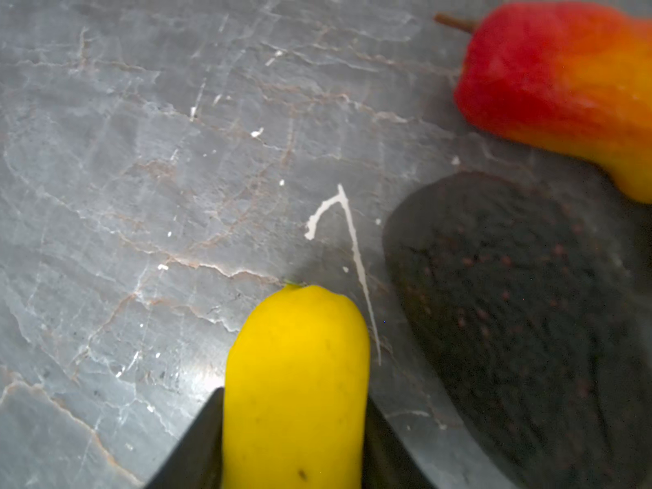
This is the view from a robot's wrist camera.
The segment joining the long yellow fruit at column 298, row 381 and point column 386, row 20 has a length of 5.3in.
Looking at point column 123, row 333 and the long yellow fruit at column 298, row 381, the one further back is point column 123, row 333.
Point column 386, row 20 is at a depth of 4.6in.
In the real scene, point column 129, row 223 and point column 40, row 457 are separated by 4.6in, point to point.
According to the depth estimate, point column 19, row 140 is 4.9in from the camera.
